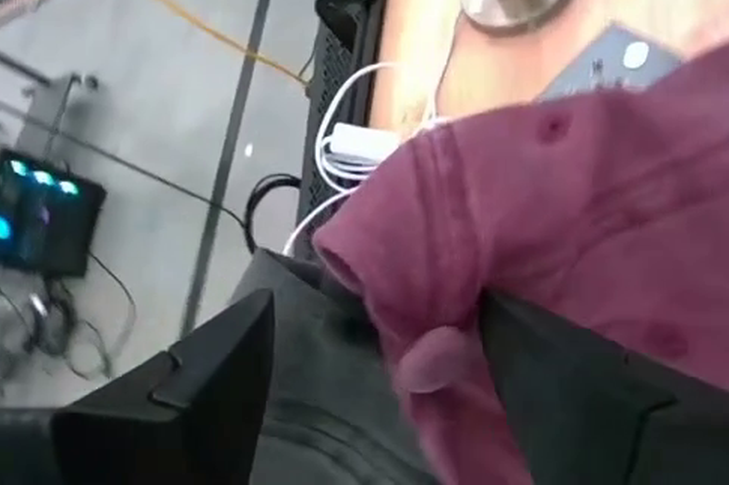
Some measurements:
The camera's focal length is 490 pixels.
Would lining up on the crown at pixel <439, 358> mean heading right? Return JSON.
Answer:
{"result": true}
